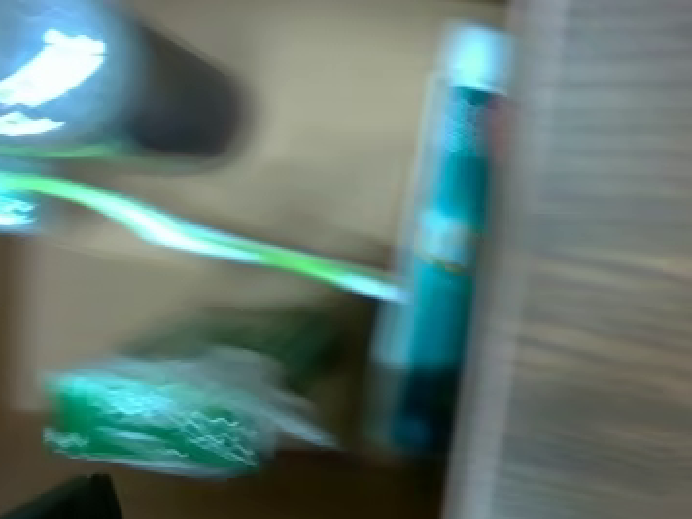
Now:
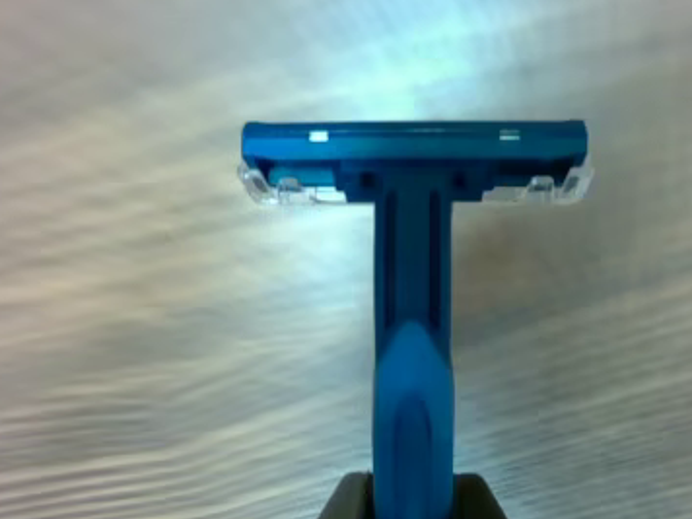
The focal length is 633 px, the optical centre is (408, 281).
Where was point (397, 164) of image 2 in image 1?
moved
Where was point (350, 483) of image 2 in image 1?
on the gripper
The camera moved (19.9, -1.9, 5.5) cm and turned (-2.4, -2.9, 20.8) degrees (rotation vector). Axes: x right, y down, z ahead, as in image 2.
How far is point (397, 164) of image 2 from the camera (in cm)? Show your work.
In image 1: it moved, so can't triangulate
Estimated depth ≈ 8.3 cm
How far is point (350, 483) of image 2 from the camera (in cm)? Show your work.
In image 1: it moves with the camera, so can't triangulate
Estimated depth ≈ 8.7 cm
